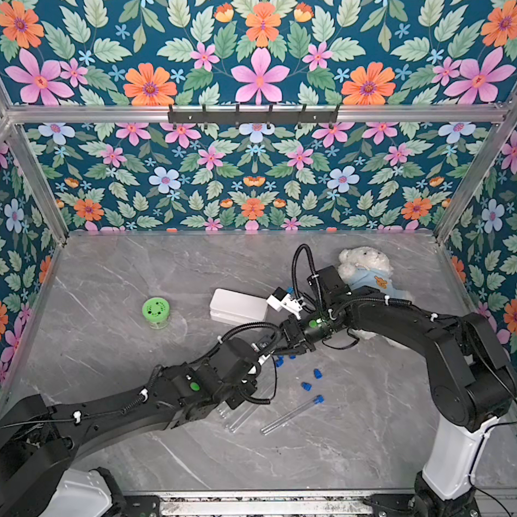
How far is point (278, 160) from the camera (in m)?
1.07
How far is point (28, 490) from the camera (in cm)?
41.1
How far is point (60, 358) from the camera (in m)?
0.97
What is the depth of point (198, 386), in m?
0.61
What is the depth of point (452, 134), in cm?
101.2
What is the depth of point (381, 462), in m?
0.82
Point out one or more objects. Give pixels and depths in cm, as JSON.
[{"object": "green lidded small jar", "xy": [155, 310], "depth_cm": 99.3}, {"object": "black hook rail", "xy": [237, 115], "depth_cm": 93.8}]
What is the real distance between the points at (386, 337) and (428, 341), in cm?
12.1
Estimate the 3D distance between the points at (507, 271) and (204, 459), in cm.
85.5
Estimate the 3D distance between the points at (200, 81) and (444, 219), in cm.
82.9
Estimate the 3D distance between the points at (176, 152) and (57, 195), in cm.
38.9
